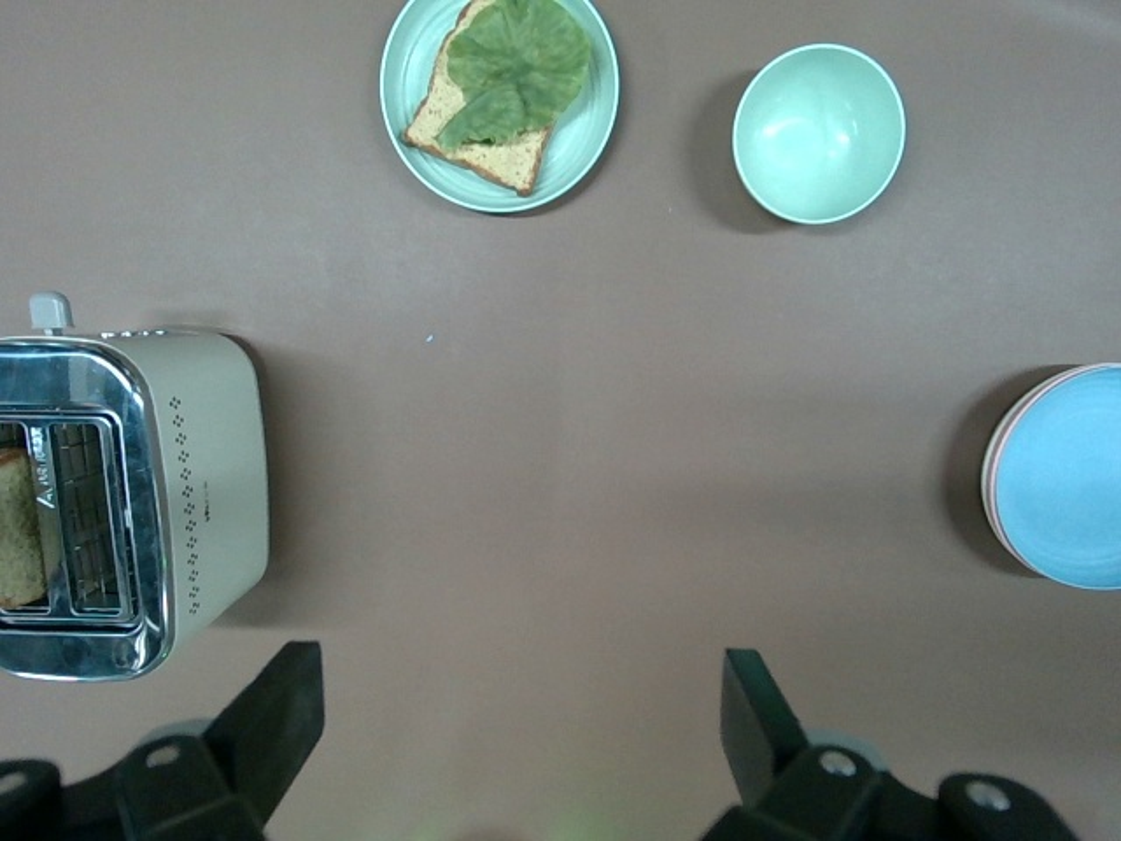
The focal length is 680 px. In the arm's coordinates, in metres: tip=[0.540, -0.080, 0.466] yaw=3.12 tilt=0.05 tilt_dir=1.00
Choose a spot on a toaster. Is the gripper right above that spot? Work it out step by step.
Toaster: pixel (133, 477)
Going straight down, the gripper lands at: (569, 428)
Offset right in the picture ≈ -0.296 m
Offset up in the picture ≈ -0.006 m
Picture right, in the arm's axes = (cos(yaw), sin(yaw)) = (cos(3.12), sin(3.12)) = (-1.000, 0.022)
Picture up, in the arm's axes = (-sin(yaw), cos(yaw)) = (-0.022, -1.000)
Move = offset right · picture right + offset up · picture up = -0.296 · (-1.000, 0.022) + (-0.006) · (-0.022, -1.000) = (0.296, -0.001) m
Target = tip + move = (0.540, -0.080) + (0.296, -0.001) = (0.836, -0.081) m
Distance to move = √(0.296² + (-0.001)²) = 0.296 m
Lined up (within 0.02 m)? 0.296 ≥ 0.02, so no
